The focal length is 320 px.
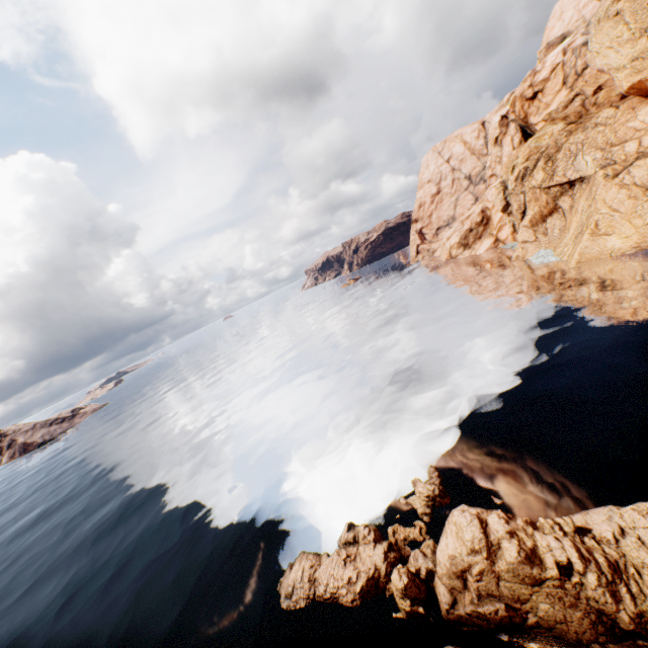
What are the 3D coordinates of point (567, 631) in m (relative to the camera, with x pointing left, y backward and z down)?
(-7.08, -9.42, 8.94)

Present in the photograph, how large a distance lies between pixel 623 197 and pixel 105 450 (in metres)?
81.9

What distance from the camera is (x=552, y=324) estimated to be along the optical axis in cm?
2631

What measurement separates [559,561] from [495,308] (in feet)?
95.4

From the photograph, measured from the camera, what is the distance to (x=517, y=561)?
32.4 feet

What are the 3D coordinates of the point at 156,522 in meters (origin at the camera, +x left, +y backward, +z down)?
(13.61, -26.31, 16.16)

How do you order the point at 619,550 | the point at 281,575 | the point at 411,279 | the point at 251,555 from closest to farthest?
1. the point at 619,550
2. the point at 281,575
3. the point at 251,555
4. the point at 411,279

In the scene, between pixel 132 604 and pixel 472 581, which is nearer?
pixel 472 581

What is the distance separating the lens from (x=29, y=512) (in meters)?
44.3

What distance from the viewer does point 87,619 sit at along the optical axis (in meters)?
19.7

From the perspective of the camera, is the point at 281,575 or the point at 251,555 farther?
the point at 251,555

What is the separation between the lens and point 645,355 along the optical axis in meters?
18.4

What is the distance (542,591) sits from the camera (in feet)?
31.8

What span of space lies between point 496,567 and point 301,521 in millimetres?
11613

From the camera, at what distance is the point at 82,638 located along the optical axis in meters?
18.4

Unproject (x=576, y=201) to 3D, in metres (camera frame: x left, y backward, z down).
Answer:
(-31.46, -40.34, -15.19)

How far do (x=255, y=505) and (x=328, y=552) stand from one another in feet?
26.1

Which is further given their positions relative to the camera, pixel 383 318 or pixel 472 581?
pixel 383 318

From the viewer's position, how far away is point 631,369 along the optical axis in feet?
58.9

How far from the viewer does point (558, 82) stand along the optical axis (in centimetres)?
5344

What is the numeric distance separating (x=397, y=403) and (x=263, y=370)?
1414 inches

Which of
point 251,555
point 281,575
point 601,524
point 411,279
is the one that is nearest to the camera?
point 601,524

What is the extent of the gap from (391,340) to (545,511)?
28243 mm
